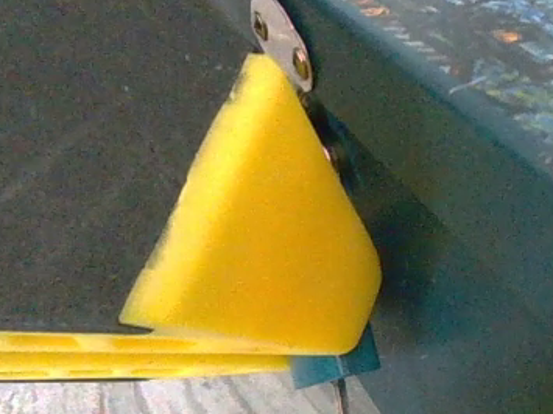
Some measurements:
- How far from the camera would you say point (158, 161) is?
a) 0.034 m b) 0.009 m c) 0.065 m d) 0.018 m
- c
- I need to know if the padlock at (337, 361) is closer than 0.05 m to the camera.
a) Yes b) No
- b
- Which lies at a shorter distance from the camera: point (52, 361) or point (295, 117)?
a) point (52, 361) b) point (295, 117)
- b
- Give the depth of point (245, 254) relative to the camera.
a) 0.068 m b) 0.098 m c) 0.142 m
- a
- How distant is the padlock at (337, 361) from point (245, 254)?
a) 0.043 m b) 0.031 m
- b
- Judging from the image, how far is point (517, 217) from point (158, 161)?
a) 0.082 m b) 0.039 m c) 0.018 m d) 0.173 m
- b
